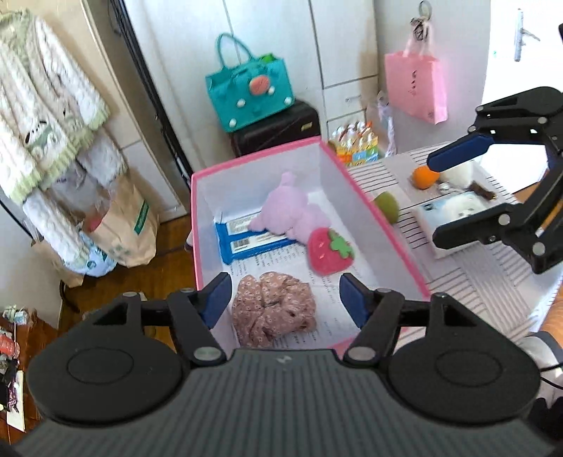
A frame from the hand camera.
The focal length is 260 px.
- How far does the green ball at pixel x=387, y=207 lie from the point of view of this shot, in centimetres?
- 36.5 centimetres
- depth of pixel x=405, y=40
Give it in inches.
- 33.1 inches
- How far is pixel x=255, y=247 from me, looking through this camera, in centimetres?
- 36.7 centimetres
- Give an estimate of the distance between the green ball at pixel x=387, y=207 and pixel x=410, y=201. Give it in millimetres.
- 69 millimetres
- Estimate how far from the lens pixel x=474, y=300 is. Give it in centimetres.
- 26.8 centimetres
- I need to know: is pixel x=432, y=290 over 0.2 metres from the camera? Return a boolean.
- true
